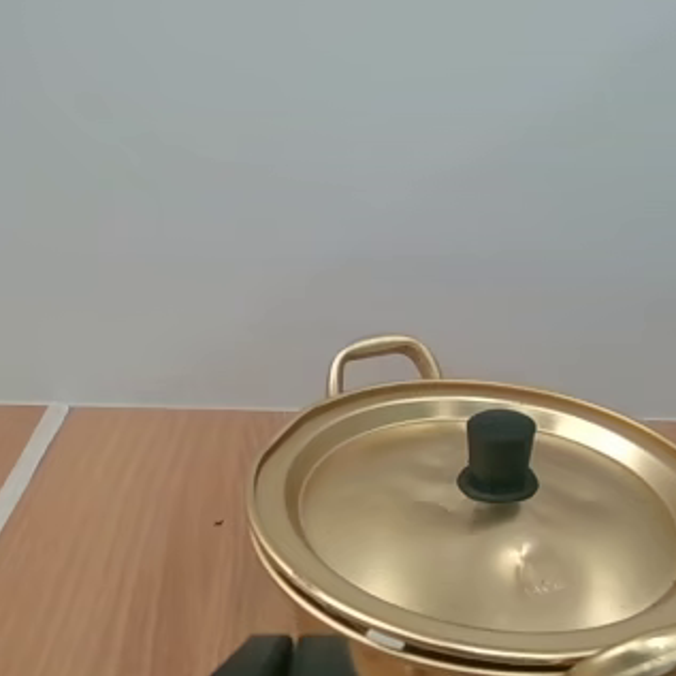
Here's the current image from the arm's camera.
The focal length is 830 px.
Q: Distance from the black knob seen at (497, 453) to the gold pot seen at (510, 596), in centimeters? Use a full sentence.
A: A straight line from the gold pot seen at (510, 596) to the black knob seen at (497, 453) would be 5.1 cm long.
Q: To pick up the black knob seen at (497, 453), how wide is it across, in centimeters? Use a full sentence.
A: To fit around the black knob seen at (497, 453), the fingers should spread 2.1 cm.
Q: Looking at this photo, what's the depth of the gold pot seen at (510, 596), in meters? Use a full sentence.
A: The depth of the gold pot seen at (510, 596) is 0.247 m.
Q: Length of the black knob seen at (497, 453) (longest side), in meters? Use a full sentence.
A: The estimated length of the black knob seen at (497, 453) is 0.033 m.
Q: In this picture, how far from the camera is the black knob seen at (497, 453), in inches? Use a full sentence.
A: Relative to the camera, the black knob seen at (497, 453) sits at a depth of 10.8 in.
